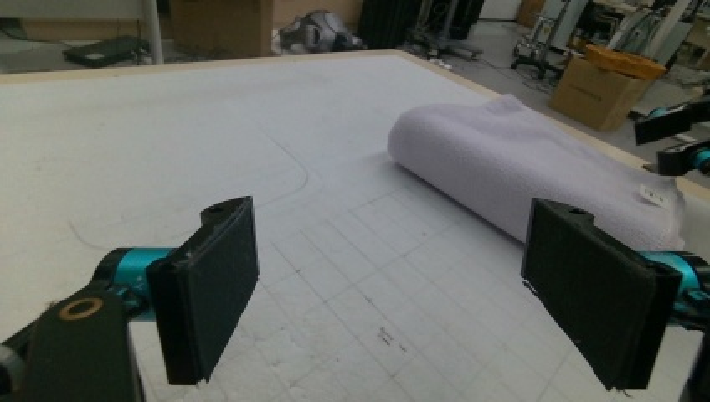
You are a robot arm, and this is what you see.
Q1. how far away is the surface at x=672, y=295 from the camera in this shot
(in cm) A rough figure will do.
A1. 6 cm.

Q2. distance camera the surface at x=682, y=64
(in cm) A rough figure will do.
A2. 330 cm.

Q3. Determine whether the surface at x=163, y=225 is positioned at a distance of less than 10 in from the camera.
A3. Yes.

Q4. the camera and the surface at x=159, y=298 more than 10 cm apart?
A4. No.

